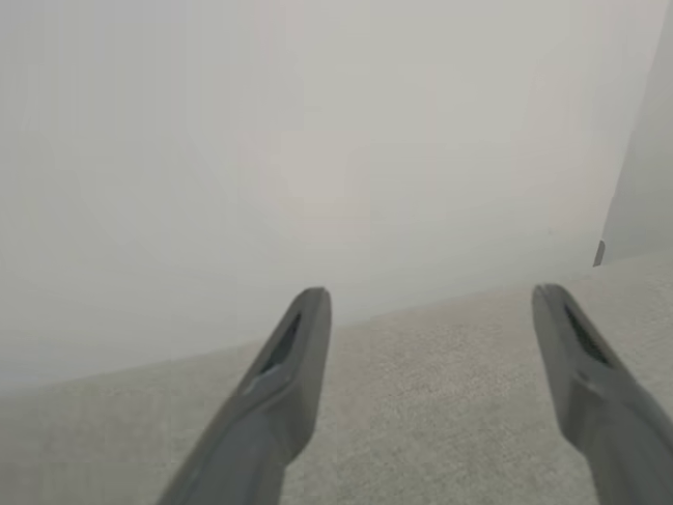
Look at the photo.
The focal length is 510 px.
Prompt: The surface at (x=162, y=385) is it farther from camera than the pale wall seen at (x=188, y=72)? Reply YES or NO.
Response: NO

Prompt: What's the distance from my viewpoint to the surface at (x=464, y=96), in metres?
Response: The camera is 0.459 metres from the surface at (x=464, y=96).

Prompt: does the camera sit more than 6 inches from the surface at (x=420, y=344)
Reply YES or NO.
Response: YES

